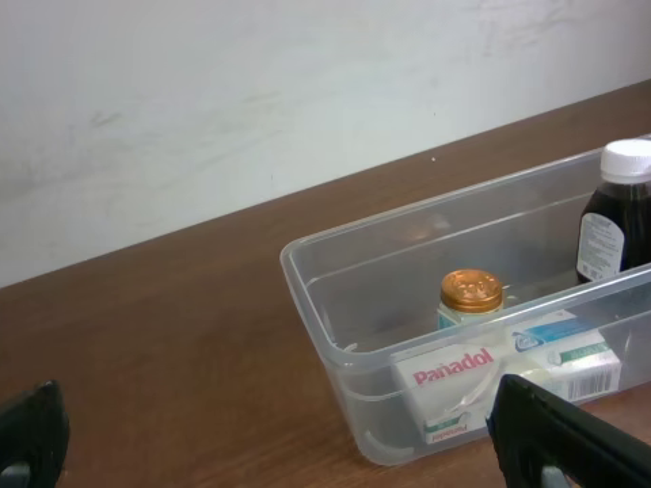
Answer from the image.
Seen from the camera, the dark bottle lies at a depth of 29.3 cm.
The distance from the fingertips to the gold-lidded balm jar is 23.0 cm.
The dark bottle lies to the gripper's right.
